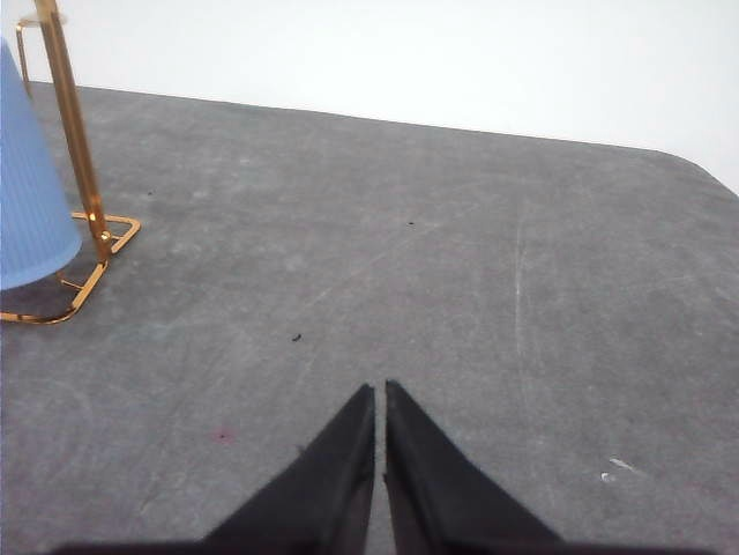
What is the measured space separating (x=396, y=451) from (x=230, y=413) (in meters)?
0.189

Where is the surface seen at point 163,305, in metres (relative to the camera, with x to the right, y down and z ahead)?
(-0.135, 0.019, 0.327)

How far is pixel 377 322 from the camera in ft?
1.101

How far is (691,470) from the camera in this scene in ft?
0.863

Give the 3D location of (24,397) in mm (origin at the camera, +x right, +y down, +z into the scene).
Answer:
(-174, 59, 256)

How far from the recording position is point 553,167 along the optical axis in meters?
0.615

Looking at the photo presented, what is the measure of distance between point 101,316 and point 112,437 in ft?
0.314

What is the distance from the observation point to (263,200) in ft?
1.516

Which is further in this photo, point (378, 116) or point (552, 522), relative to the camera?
point (378, 116)

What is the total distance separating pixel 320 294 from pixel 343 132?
0.344 meters

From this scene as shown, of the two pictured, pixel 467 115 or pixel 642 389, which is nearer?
pixel 642 389

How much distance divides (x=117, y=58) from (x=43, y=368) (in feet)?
1.715

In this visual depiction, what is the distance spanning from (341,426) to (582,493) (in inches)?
7.53

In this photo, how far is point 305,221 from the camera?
0.439 metres

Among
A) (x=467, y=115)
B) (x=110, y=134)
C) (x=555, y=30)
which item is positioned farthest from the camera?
(x=467, y=115)

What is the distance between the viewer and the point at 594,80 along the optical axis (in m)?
0.651

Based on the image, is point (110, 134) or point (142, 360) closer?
point (142, 360)

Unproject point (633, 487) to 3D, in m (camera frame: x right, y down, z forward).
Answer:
(0.121, 0.101, 0.250)

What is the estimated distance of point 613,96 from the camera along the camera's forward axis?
661 millimetres

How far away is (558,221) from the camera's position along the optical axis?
491 mm

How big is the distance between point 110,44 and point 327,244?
0.458m

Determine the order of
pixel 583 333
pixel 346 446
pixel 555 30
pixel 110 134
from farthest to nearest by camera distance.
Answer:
pixel 555 30, pixel 110 134, pixel 583 333, pixel 346 446

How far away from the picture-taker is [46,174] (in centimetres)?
26.6
